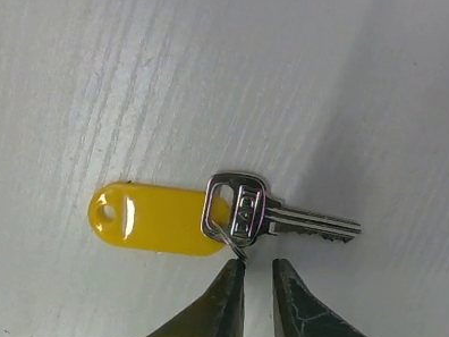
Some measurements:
Suppose the photo fades out column by column, beginning on the right. Is the yellow tag @ (142, 216) gone before the middle of the picture? -> No
Sweeping your eyes across this photo in one direction, from which side, left or right, should you start so that the yellow tag @ (142, 216) is seen before the silver key @ (260, 215)? -> Left
